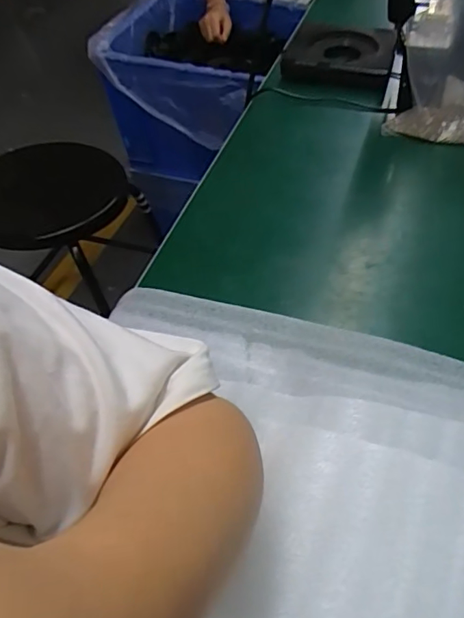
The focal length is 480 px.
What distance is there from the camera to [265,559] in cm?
27.8

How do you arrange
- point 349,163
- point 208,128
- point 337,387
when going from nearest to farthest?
1. point 337,387
2. point 349,163
3. point 208,128

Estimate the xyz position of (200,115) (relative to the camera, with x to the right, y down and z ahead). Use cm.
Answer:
(-4.8, -41.2, 113.3)

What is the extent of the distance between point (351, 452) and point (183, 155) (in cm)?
104.4

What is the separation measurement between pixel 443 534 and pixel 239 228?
35.9 cm

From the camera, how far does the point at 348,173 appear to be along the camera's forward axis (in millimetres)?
552

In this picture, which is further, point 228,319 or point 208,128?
point 208,128

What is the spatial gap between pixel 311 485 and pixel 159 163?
1.124 m

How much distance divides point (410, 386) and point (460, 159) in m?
0.349

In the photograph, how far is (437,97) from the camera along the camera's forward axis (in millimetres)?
585

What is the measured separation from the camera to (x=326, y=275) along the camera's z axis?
45.8cm

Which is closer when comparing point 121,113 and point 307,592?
point 307,592

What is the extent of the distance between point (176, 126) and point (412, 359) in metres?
0.944

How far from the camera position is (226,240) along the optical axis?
512 millimetres

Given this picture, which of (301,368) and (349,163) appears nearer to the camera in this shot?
(301,368)

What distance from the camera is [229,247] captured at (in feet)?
1.656

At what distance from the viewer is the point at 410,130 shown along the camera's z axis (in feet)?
1.949

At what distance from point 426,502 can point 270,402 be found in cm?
13.5

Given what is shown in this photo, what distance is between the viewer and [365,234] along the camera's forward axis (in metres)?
0.484

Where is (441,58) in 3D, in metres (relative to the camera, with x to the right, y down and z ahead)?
(0.253, -0.289, 0.556)

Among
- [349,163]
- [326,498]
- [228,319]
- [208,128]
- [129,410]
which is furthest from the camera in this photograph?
[208,128]

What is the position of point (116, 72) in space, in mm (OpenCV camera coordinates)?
(-227, -501, 1167)

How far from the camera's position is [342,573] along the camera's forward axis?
26.7cm
